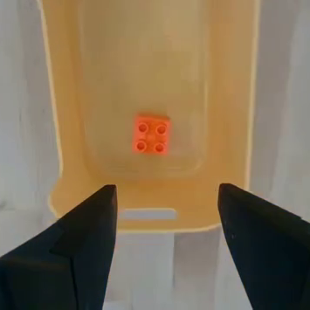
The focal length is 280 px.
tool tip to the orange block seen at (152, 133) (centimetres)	14.7
